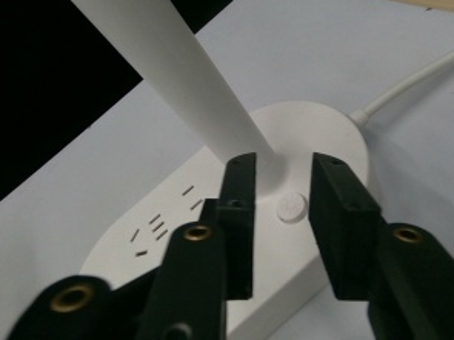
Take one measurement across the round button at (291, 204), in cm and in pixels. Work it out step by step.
Actual size ~ 1.4 cm
Edge pixels: (291, 193), (291, 222)
Apparent size = 222 - 193 = 29 px
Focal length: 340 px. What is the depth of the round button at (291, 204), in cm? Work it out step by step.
Distance from the camera = focal length * actual size / apparent size = 340 * 1.4 / 29 = 16.4 cm
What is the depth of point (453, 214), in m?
0.149
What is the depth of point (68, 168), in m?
0.326
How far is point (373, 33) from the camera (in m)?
0.240
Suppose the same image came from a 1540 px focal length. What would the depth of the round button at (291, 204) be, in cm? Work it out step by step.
Distance from the camera = focal length * actual size / apparent size = 1540 * 1.4 / 29 = 74.3 cm
